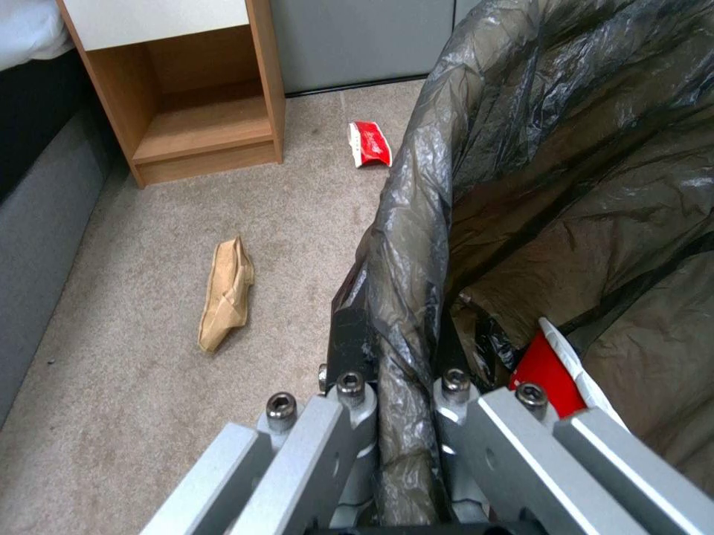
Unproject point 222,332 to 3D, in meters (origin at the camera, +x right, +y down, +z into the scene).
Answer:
(-0.235, 0.079, 0.639)

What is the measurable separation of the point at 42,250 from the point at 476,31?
0.894m

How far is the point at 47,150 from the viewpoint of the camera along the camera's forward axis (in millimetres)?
758

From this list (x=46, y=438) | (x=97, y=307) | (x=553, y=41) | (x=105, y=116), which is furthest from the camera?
(x=105, y=116)

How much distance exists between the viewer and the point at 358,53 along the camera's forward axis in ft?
3.733

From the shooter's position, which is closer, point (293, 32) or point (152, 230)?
point (152, 230)

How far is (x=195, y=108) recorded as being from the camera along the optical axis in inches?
41.13

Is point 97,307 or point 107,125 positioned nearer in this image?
point 97,307

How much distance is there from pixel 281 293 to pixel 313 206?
0.702 feet

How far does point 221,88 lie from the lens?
1.106 metres

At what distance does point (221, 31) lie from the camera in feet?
3.454

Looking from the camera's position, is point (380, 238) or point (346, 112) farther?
point (346, 112)

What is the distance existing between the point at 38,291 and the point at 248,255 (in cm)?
39.9

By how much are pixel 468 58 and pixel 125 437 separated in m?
0.659

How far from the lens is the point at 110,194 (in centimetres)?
94.3

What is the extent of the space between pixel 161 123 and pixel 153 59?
0.179 m

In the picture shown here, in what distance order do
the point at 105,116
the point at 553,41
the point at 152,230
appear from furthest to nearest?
1. the point at 105,116
2. the point at 152,230
3. the point at 553,41

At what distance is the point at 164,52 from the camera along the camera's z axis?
3.476 feet

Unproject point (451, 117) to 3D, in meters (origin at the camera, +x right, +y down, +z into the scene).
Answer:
(0.032, -0.039, 0.120)

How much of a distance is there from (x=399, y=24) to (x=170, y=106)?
70.3 centimetres

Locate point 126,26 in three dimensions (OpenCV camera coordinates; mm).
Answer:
(-487, -393, 763)

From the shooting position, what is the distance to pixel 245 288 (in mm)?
704

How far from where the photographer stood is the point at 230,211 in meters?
0.877
